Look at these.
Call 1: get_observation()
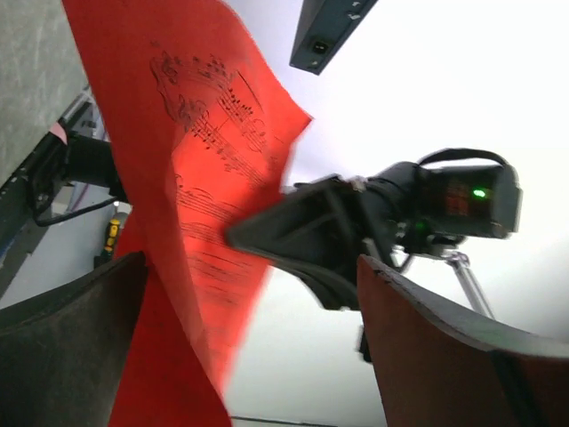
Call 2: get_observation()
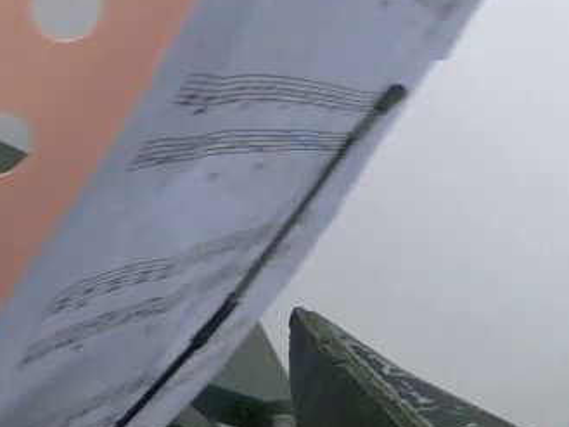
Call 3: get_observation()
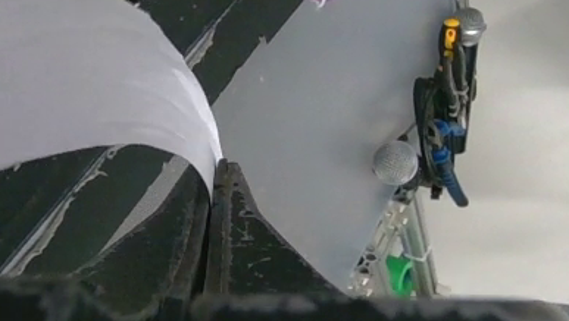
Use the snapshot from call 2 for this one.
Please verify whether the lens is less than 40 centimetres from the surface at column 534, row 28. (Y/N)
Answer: N
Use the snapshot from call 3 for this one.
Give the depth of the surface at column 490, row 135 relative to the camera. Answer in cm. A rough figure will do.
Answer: Roughly 148 centimetres from the viewpoint.
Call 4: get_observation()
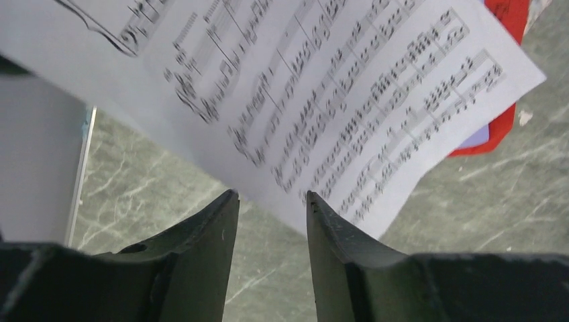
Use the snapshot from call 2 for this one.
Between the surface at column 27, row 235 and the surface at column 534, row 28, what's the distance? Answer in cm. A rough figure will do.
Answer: About 74 centimetres, straight-line.
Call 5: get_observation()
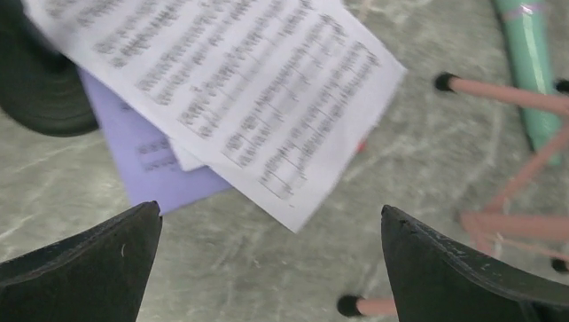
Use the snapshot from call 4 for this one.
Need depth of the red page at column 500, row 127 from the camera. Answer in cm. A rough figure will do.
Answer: 23 centimetres.
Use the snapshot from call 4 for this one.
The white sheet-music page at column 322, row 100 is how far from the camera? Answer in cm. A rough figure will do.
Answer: 21 centimetres, roughly.
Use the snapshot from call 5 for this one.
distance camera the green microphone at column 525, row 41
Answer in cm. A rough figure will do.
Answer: 41 centimetres from the camera.
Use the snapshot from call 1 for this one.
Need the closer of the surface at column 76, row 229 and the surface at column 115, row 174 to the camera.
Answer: Going with the surface at column 115, row 174.
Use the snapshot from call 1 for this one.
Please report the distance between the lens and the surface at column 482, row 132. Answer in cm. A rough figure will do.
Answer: About 85 centimetres from the camera.
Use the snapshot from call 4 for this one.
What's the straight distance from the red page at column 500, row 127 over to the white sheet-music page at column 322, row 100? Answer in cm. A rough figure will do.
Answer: I get 15 centimetres.
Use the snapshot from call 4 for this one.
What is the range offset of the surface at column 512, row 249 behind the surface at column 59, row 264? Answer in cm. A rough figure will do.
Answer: 25 centimetres behind.
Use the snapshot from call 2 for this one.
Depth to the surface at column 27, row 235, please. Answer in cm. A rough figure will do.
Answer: It's about 22 centimetres away.
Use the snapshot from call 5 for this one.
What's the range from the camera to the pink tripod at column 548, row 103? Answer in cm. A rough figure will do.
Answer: 29 centimetres, roughly.
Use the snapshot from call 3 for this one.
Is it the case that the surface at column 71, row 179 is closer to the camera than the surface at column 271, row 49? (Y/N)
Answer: Y
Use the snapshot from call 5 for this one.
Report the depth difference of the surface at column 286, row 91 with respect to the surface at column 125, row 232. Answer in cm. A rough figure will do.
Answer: It's 25 centimetres deeper.
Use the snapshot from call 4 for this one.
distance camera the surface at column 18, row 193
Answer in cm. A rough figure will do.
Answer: Maybe 23 centimetres.
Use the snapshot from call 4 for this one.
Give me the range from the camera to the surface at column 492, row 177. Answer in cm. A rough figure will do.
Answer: The camera is 26 centimetres from the surface at column 492, row 177.
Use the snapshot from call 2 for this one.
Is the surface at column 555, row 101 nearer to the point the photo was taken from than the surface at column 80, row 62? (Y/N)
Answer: N
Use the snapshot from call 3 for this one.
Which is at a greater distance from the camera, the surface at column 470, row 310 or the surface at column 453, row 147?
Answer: The surface at column 453, row 147 is farther.
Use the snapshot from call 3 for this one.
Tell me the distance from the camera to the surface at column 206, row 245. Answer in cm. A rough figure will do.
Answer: About 10 centimetres from the camera.
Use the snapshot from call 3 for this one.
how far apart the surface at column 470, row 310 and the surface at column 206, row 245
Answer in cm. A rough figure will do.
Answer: Roughly 7 centimetres.
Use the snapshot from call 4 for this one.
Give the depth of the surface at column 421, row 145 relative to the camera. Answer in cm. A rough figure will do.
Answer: That's 24 centimetres.
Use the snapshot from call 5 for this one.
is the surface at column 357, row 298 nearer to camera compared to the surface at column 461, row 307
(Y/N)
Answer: N
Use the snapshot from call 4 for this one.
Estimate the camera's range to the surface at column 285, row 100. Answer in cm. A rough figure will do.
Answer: 20 centimetres.
